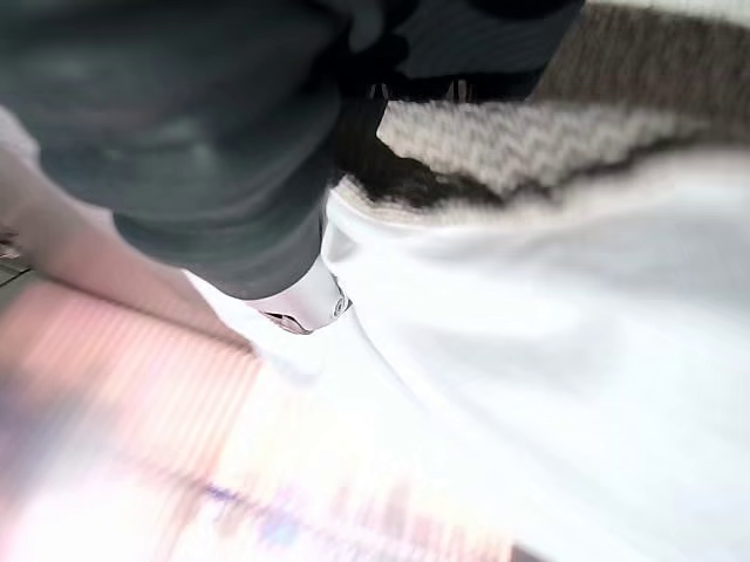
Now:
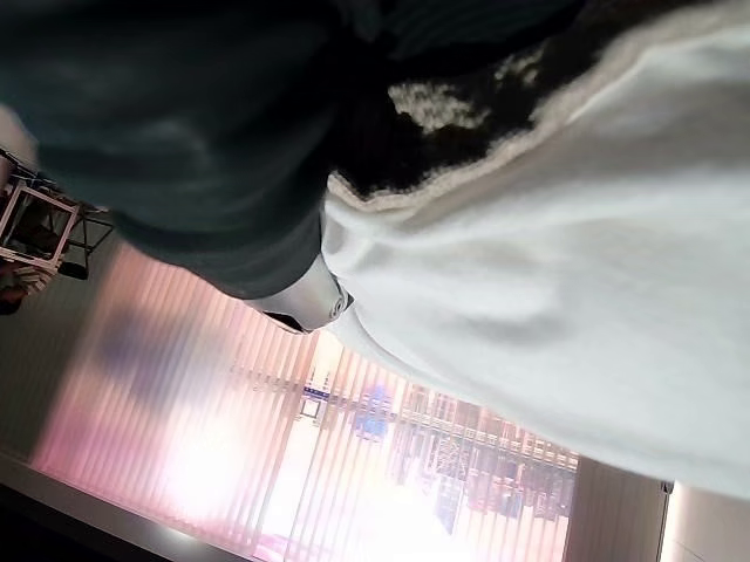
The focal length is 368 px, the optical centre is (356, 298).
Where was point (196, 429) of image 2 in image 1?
[57, 530]
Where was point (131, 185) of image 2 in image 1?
on the gripper
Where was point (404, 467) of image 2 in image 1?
out of view
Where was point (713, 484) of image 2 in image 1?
out of view
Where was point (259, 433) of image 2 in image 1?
[138, 542]
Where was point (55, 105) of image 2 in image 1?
on the gripper
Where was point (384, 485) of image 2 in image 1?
out of view
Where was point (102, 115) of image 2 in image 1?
on the gripper
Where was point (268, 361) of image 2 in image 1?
[168, 448]
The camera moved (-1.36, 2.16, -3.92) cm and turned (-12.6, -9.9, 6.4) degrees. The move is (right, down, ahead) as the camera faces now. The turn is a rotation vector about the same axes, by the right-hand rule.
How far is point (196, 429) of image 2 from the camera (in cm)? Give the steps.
In image 1: (57, 530)
Lens distortion: small
With the camera's turn undone = (57, 530) rotated by (12.6, 9.9, -6.4) degrees = (191, 434)
Parallax in x = 191 - 196 = -5 px, too small to triangulate
Depth by eye: about 176.0 cm
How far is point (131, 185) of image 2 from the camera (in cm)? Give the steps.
In image 1: it moves with the camera, so can't triangulate
Depth by eye: about 8.6 cm
